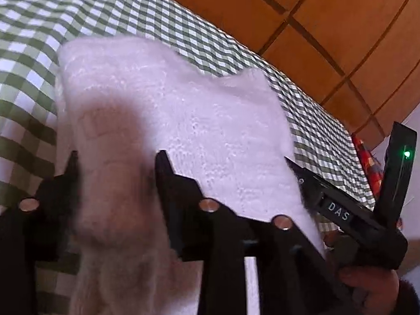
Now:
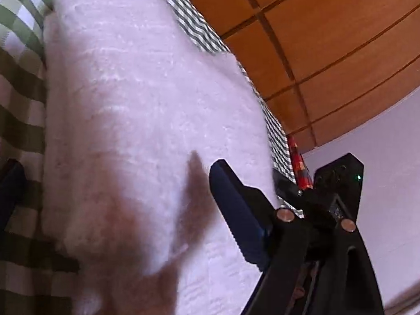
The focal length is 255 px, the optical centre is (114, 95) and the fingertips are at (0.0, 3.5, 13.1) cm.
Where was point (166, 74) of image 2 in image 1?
[156, 105]
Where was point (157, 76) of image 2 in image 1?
[147, 107]
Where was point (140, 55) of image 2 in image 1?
[131, 91]
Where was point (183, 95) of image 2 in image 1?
[176, 121]
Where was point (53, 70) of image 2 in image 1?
[61, 114]
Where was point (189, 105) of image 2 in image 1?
[182, 130]
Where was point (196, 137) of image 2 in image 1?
[188, 158]
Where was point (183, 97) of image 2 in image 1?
[175, 123]
